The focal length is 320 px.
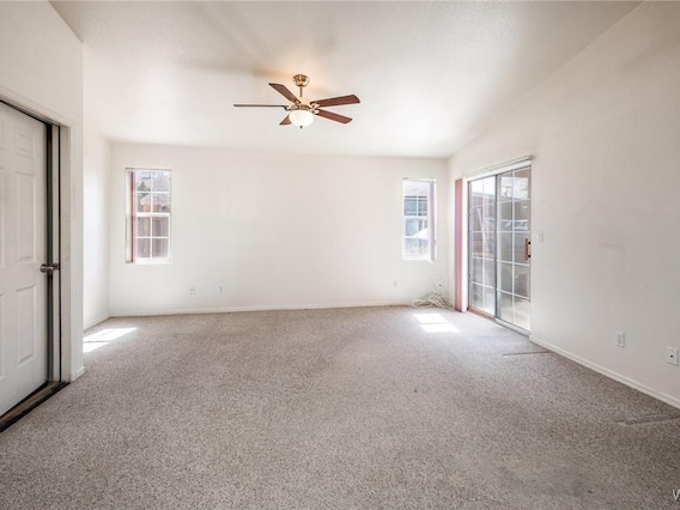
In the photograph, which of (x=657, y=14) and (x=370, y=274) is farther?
(x=370, y=274)

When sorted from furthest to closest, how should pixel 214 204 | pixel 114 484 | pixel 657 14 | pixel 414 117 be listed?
1. pixel 214 204
2. pixel 414 117
3. pixel 657 14
4. pixel 114 484

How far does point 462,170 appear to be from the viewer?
16.2 feet

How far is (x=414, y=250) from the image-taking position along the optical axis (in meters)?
5.64

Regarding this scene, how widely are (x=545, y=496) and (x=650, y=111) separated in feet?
8.82

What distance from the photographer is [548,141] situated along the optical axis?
3211 millimetres

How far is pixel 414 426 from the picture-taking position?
1.94 m

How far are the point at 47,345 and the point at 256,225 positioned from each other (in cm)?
297

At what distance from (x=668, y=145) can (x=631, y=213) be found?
1.72 feet

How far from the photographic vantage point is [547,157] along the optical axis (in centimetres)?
323

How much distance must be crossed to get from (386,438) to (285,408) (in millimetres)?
735

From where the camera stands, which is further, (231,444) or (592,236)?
(592,236)

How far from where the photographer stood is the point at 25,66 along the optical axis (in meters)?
2.16

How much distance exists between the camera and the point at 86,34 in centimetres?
259

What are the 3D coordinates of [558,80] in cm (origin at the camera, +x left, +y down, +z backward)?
(-217, -173, -305)

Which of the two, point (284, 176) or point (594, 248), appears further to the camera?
point (284, 176)

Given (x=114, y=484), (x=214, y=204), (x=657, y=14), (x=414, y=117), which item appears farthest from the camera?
(x=214, y=204)

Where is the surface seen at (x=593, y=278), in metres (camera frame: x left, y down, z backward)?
(-2.28, 0.21, -2.75)

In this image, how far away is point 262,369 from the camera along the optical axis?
289cm

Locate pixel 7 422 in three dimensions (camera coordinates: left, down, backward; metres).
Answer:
(2.01, 1.02, -2.05)

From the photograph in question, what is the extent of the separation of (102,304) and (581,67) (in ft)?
20.6

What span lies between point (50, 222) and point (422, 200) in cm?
484

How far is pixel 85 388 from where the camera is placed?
2.55m
